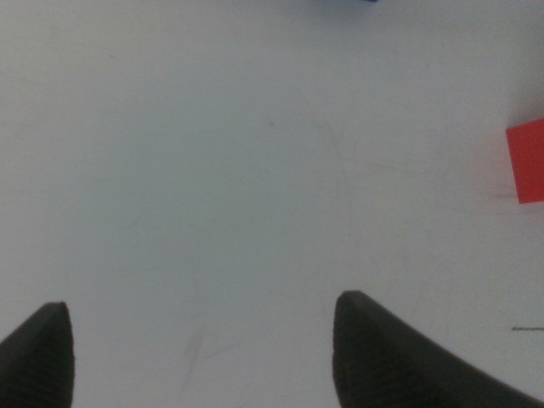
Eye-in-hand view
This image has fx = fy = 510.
The Euclidean distance from the gripper fingertips to the red cube @ (529, 137) is 306 millimetres.
